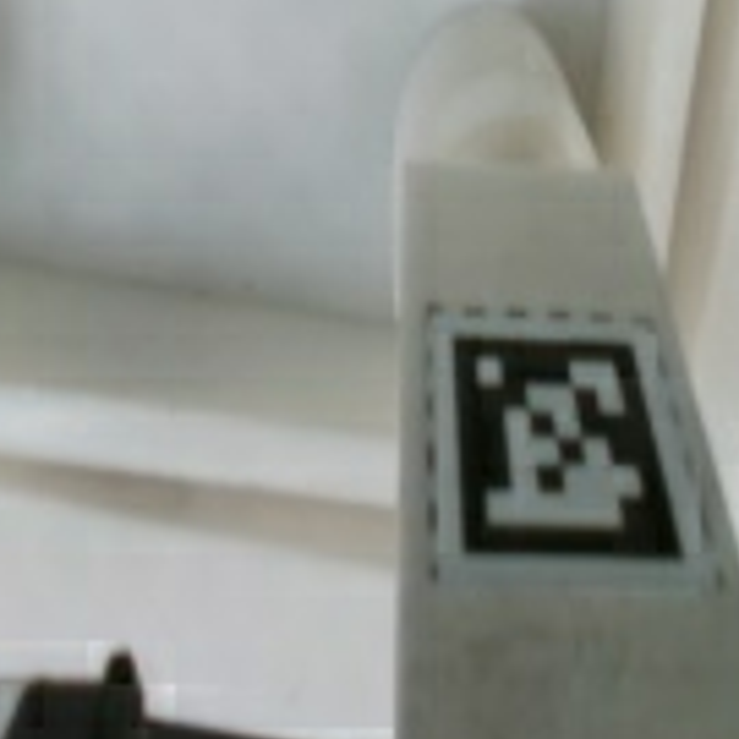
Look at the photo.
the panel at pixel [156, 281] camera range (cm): 15.2
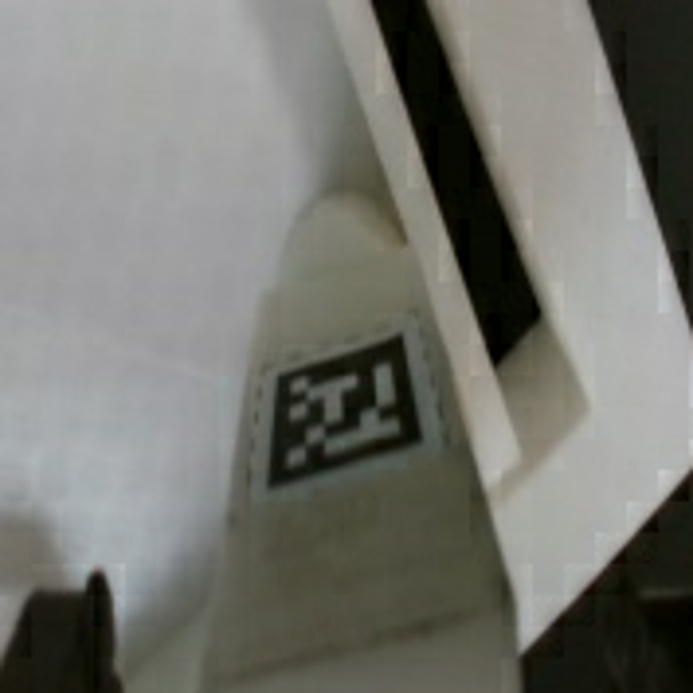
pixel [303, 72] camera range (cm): 13.3
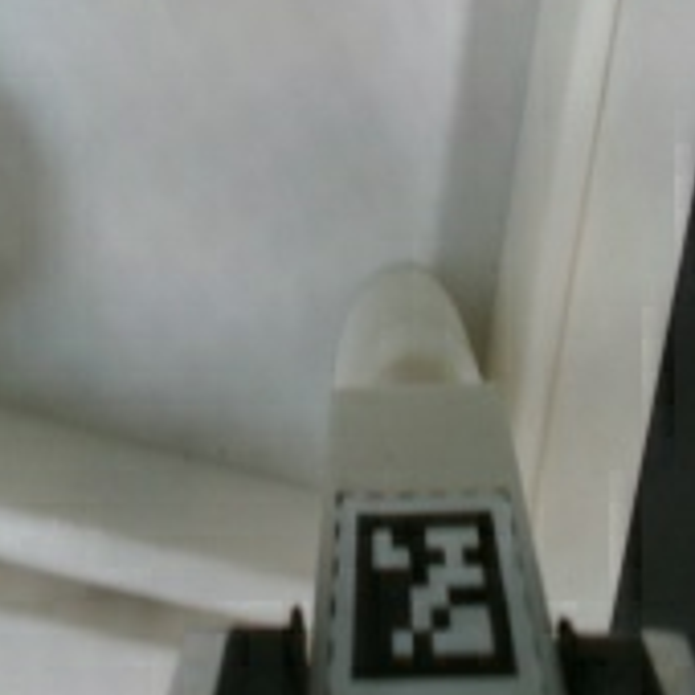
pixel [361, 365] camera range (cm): 12.1
